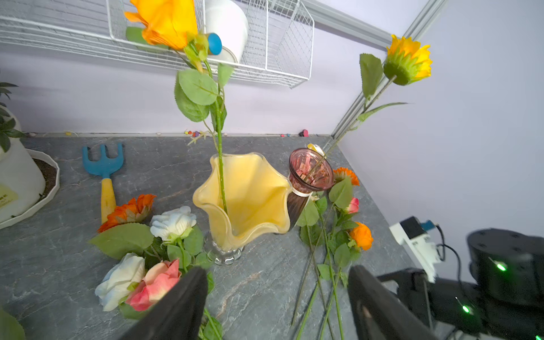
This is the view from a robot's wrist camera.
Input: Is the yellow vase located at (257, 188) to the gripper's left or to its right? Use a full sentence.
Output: In the photo, the yellow vase located at (257, 188) is found to the left of the gripper.
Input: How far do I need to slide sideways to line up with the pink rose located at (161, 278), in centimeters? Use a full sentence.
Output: Compared with the fingertips, the pink rose located at (161, 278) sits off to the side by 19 cm to the left.
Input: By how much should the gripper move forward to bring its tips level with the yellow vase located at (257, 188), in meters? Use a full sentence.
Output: Only counting the approach direction, the yellow vase located at (257, 188) is forward of the fingertip plane by 0.23 m.
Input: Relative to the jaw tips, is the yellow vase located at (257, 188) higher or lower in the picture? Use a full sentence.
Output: The yellow vase located at (257, 188) is higher in the picture.
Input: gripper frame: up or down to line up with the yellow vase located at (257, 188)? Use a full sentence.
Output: To aim directly at the yellow vase located at (257, 188), the end effector must shift, in its own frame, down.
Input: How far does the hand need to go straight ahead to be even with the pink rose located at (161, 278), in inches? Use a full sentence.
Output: Moving straight along its axis, the tool tip reaches the level of the pink rose located at (161, 278) after 6 in.
